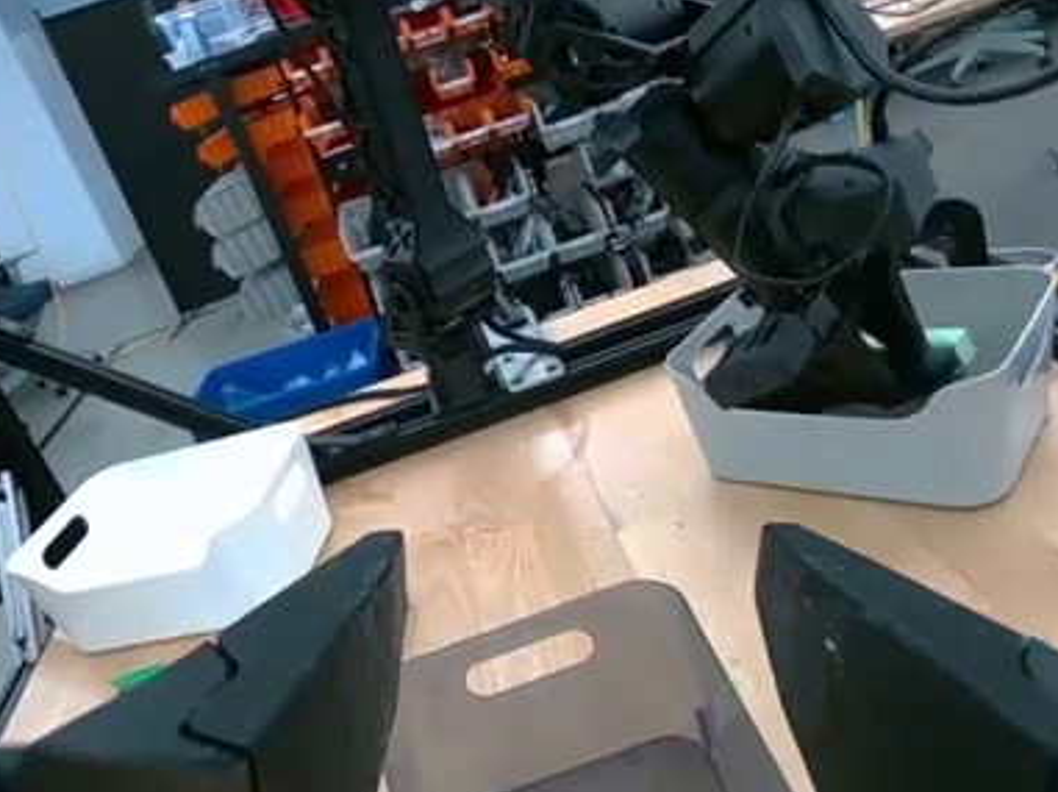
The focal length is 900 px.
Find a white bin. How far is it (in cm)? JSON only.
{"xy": [170, 584], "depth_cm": 57.4}
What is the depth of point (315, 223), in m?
2.702
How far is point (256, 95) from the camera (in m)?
2.573
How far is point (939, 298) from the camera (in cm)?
55.8
